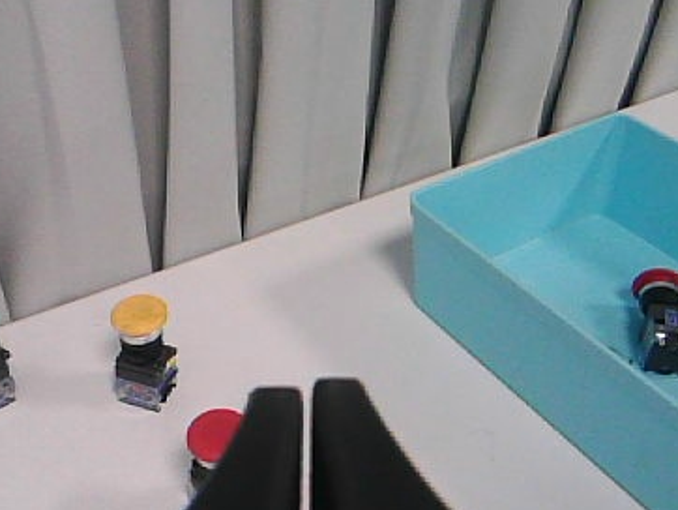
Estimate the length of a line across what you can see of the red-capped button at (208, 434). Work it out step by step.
Actual size: about 3.3 cm
Edge pixels: (197, 458), (221, 409)
Size in the image = sqrt((221 - 197)^2 + (458 - 409)^2) = 55 px
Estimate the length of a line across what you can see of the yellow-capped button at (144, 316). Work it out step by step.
Actual size: about 3.7 cm
Edge pixels: (111, 316), (167, 316)
Size in the image = 167 - 111 = 56 px
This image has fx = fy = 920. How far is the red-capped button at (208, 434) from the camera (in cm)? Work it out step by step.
Depth = focal length * actual size / size in the image = 920 * 3.3 / 55 = 55.2 cm
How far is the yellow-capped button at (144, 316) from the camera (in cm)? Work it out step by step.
Depth = focal length * actual size / size in the image = 920 * 3.7 / 56 = 60.8 cm
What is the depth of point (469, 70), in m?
0.87
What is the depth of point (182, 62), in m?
0.64
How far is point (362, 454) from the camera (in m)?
0.10
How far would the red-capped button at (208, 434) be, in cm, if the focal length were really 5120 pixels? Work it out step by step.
Depth = focal length * actual size / size in the image = 5120 * 3.3 / 55 = 307.2 cm
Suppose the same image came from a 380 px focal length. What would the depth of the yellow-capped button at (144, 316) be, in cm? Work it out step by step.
Depth = focal length * actual size / size in the image = 380 * 3.7 / 56 = 25.1 cm
